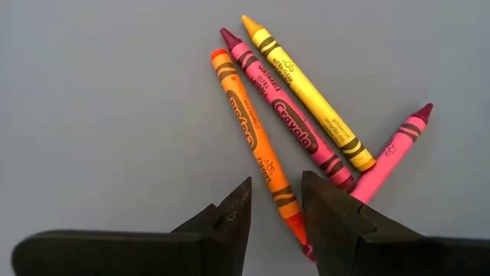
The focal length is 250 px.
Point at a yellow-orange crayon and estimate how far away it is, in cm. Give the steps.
Location: (285, 198)
Edge pixels: (217, 50), (312, 259)
Size in the image = sqrt((312 - 217)^2 + (259 - 50)^2) = 230 px
Physical size ≈ 9.8 cm
Distance from the camera = focal length * physical size / size in the image = 250 * 9.8 / 230 = 10.7 cm
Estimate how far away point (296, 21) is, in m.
0.126
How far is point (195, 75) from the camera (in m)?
0.117
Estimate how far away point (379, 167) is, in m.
0.106
